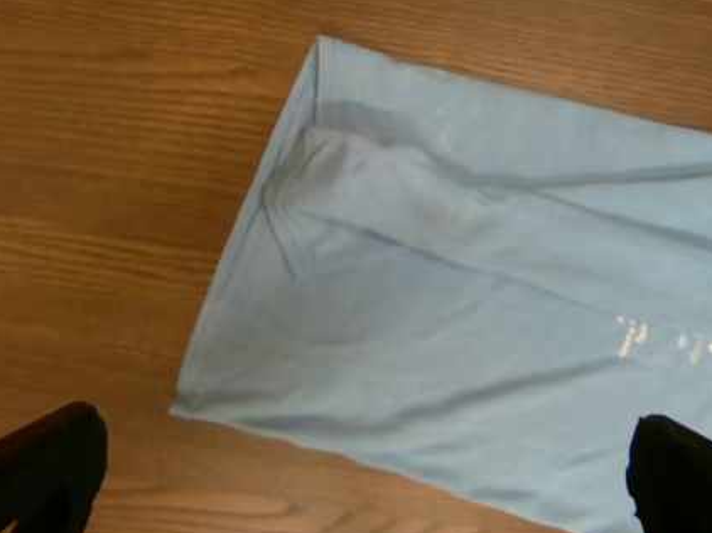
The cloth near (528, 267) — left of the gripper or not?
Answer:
nope
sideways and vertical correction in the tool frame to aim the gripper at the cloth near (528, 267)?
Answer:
right 4.1 in, then down 4.1 in
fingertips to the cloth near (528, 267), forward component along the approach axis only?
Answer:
roughly 9.9 in
